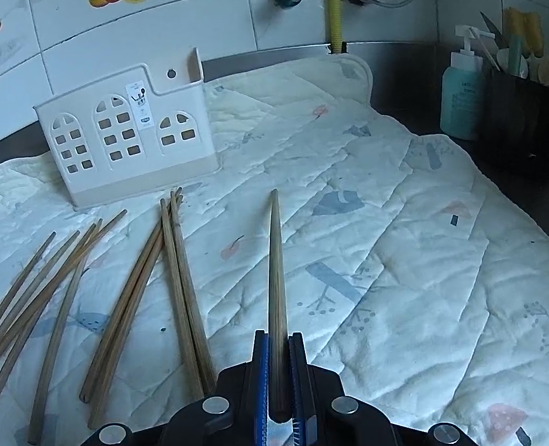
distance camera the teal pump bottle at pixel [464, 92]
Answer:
about 36.1 centimeters
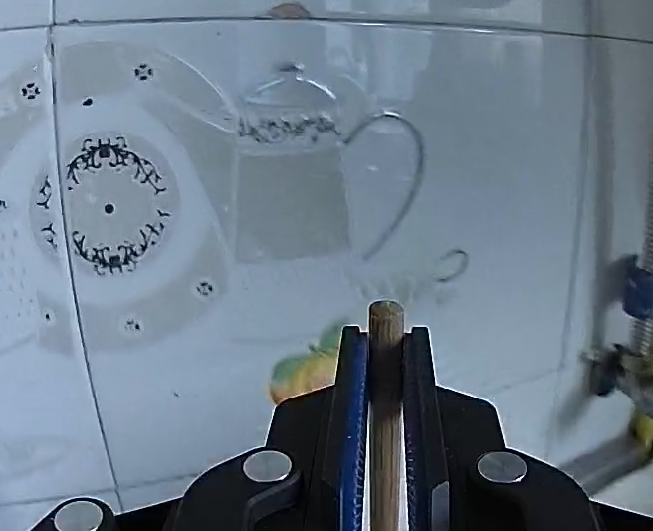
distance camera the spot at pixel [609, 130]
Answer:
about 39.8 centimeters
